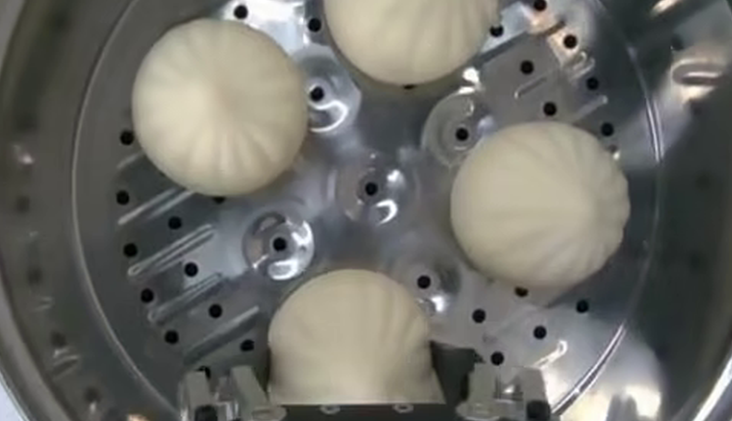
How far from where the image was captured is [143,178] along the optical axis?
0.762ft

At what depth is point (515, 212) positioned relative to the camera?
0.209 m

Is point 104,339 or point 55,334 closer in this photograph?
point 55,334

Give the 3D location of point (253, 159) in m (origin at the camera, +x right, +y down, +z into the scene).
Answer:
(-0.045, -0.020, 0.201)

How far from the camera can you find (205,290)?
0.767 ft

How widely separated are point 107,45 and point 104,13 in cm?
1.4

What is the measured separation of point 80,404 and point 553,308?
20.7cm

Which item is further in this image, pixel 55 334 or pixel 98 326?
pixel 98 326

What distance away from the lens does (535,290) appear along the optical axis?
0.243 meters

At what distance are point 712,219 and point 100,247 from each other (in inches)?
10.23

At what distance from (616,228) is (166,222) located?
7.70 inches

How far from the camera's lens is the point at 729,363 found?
0.178 meters

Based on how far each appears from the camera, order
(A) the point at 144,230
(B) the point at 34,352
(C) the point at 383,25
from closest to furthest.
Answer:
(B) the point at 34,352
(C) the point at 383,25
(A) the point at 144,230

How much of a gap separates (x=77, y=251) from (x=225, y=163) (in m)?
0.087

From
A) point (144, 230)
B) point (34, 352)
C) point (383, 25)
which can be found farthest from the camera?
point (144, 230)

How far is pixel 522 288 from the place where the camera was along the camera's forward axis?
0.243 metres

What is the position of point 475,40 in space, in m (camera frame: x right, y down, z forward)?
(0.046, -0.071, 0.221)

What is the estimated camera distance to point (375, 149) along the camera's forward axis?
241mm

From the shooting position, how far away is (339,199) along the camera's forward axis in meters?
0.240

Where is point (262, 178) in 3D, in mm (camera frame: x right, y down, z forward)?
(-43, -13, 210)

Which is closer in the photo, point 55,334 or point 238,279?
point 55,334

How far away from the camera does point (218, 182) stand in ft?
0.673

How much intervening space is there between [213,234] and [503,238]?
13.0 cm
